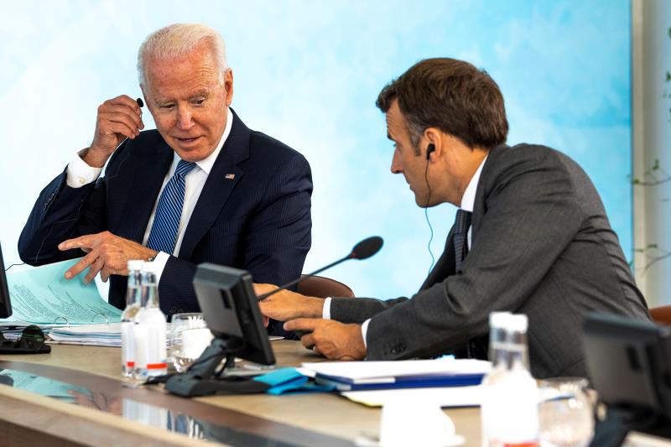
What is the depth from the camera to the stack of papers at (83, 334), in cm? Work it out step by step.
Edge pixels: (47, 334), (121, 334)
Real size parallel to the image plane: about 12.1 cm
Apparent size = 121 - 47 = 74 px
Focal length: about 3390 px
Depth = focal length * real size / apparent size = 3390 * 12.1 / 74 = 554.3 cm
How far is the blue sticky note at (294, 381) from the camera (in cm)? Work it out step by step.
Edge pixels: (266, 392), (334, 388)
Real size parallel to the image plane: about 10.4 cm
Apparent size = sqrt((334 - 266)^2 + (392 - 388)^2) = 68 px
Depth = focal length * real size / apparent size = 3390 * 10.4 / 68 = 518.5 cm
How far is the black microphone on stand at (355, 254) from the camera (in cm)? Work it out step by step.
Edge pixels: (258, 300), (383, 238)
Real size parallel to the image plane: about 21.4 cm
Apparent size = sqrt((383 - 258)^2 + (300 - 238)^2) = 140 px
Depth = focal length * real size / apparent size = 3390 * 21.4 / 140 = 518.2 cm
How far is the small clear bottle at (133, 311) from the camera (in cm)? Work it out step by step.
Edge pixels: (135, 260), (124, 377)
Real size parallel to the image plane: about 18.0 cm
Apparent size = sqrt((135 - 124)^2 + (377 - 260)^2) = 118 px
Depth = focal length * real size / apparent size = 3390 * 18.0 / 118 = 517.1 cm
